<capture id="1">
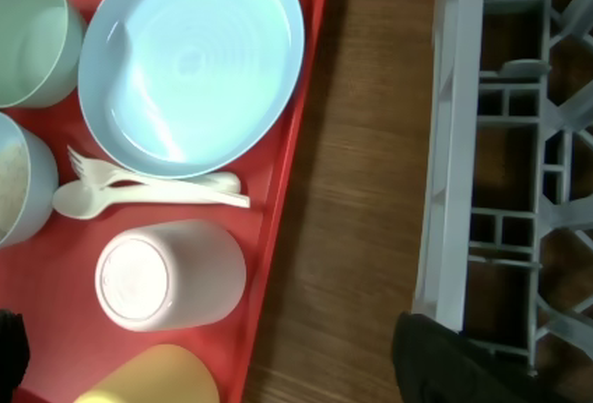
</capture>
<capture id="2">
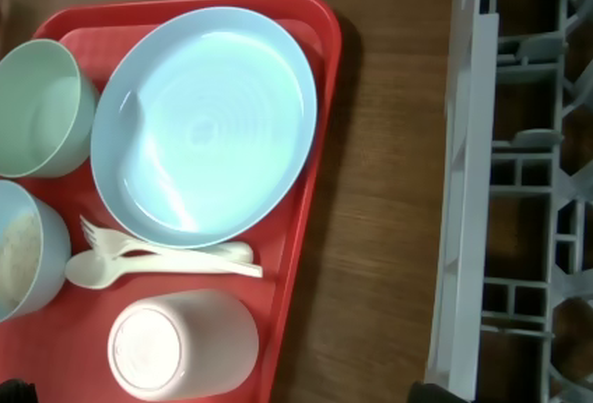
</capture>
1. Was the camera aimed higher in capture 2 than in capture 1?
yes
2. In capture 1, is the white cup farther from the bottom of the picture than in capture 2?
yes
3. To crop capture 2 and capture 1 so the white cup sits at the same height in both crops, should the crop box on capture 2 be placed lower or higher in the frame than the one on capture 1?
lower
